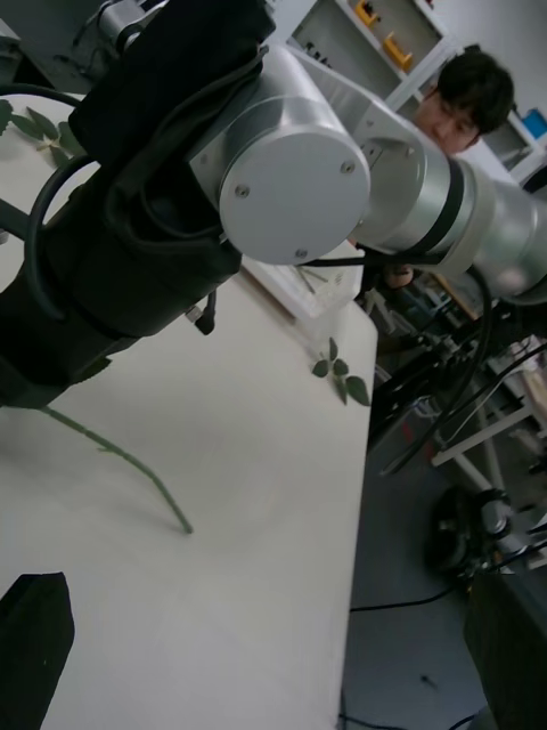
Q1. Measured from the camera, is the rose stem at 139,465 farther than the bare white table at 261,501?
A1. no

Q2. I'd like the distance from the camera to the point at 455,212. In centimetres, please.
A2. around 26.0 centimetres

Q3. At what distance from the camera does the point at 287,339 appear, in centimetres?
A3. around 73.0 centimetres

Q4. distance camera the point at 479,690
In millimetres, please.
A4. around 1813 millimetres

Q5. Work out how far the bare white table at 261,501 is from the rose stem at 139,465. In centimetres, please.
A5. around 15.7 centimetres

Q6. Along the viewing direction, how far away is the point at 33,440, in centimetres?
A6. around 33.7 centimetres

